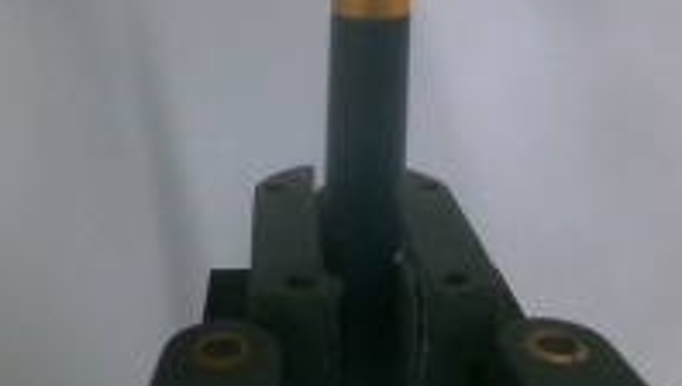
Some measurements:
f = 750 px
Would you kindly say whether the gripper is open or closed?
Closed around an object
Estimate the distance from the camera to the point at column 142, row 8. (Unit: millimeters) Just the number.
186
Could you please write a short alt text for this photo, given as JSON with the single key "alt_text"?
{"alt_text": "A dark gripper holding a slim dark rod with a gold-coloured band against a plain pale background"}
Is the black-and-gold pen at column 373, row 32 nearer to the camera than the point at column 459, row 132, or the other way round?
black-and-gold pen at column 373, row 32
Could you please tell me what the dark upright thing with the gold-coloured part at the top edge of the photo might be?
A slim rod, perhaps a pen or brush handle
